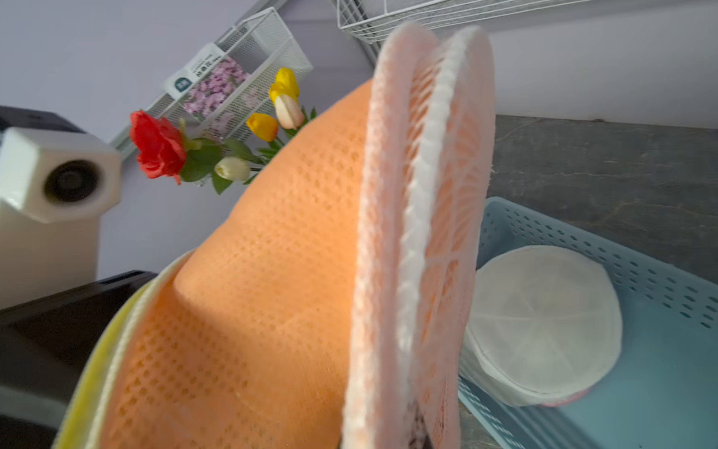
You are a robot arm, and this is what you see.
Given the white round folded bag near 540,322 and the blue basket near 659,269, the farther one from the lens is the white round folded bag.
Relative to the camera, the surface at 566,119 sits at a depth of 51.6 centimetres.
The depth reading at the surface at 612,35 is 38.0 centimetres.
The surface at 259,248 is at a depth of 8.9 centimetres.
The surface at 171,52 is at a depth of 56.1 centimetres.
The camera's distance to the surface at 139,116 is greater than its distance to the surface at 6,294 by 27.7 centimetres.
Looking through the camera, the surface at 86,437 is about 7.9 centimetres away.
